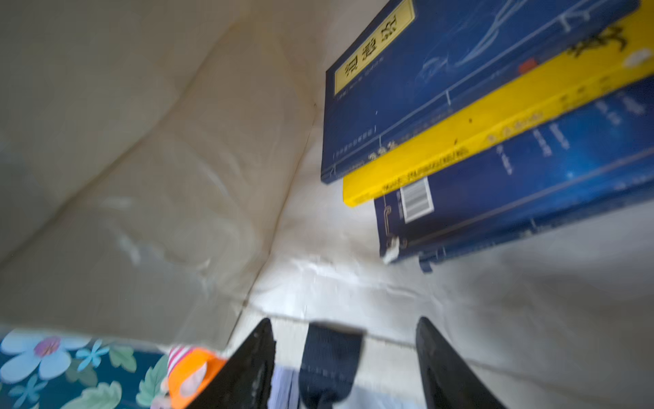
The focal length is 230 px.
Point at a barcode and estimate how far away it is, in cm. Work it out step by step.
Position in the image: (416, 195)
Opposite edges: (412, 183), (419, 217)
Size in the image = sqrt((419 - 412)**2 + (217 - 183)**2) = 35 px
True size ~ 2.4 cm
Distance from the camera = focal length * true size / size in the image = 230 * 2.4 / 35 = 15.8 cm
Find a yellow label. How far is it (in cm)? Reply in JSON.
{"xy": [400, 17], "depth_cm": 18.4}
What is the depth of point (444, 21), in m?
0.15
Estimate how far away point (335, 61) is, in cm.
25.0
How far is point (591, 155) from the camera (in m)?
0.11
